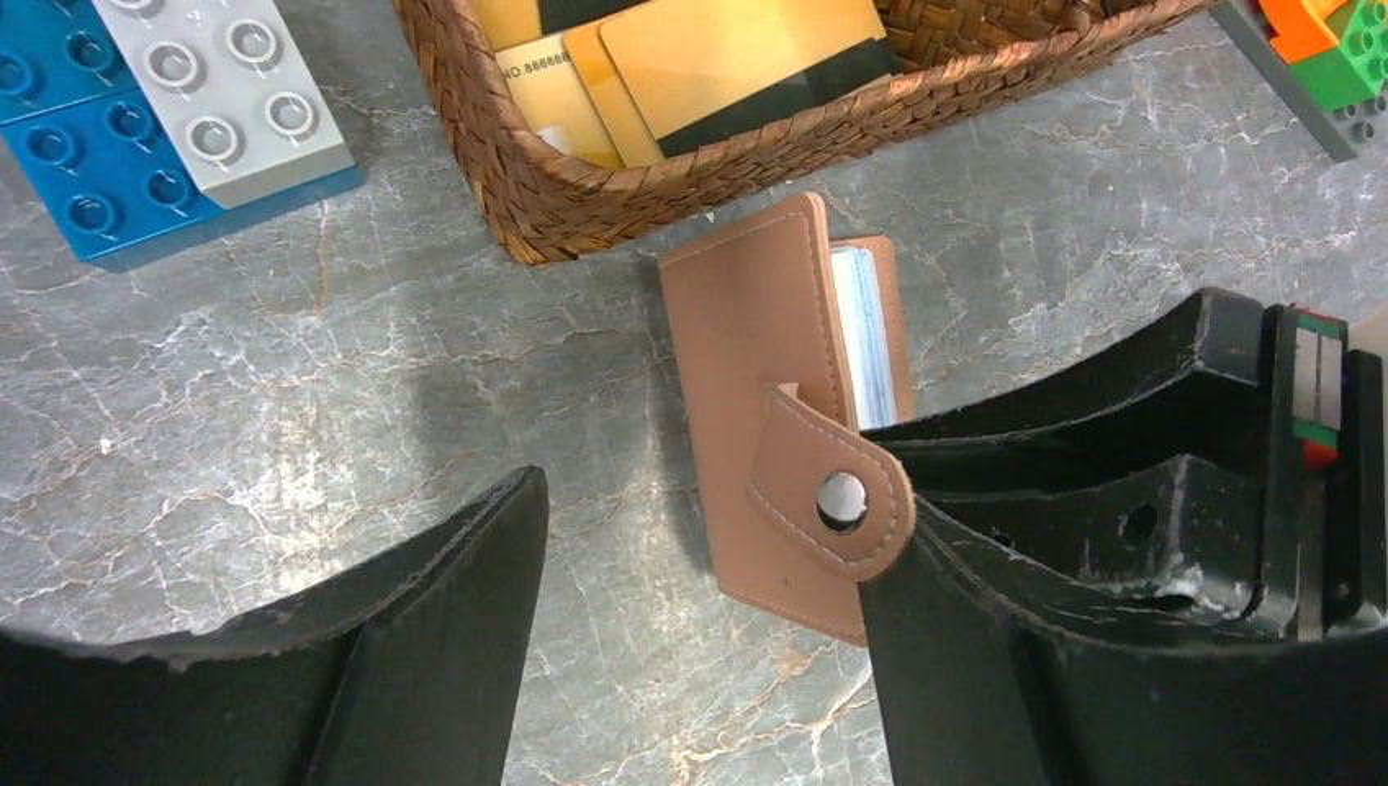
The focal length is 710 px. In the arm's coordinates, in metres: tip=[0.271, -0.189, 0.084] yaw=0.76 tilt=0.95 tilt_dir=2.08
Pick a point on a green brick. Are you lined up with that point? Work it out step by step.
Green brick: at (1342, 74)
Where the gripper would land if lowered straight down: (618, 460)
Offset right in the picture ≈ 0.305 m
Offset up in the picture ≈ 0.157 m
Picture right, in the arm's axes = (cos(yaw), sin(yaw)) = (cos(0.76), sin(0.76)) = (0.725, 0.689)
Picture up, in the arm's axes = (-sin(yaw), cos(yaw)) = (-0.689, 0.725)
Move = offset right · picture right + offset up · picture up = 0.305 · (0.725, 0.689) + 0.157 · (-0.689, 0.725) = (0.113, 0.324) m
Goal = tip + move = (0.271, -0.189) + (0.113, 0.324) = (0.384, 0.135) m
Distance to move = √(0.113² + 0.324²) = 0.343 m
Lined up (within 0.02 m)? 0.343 ≥ 0.02, so no
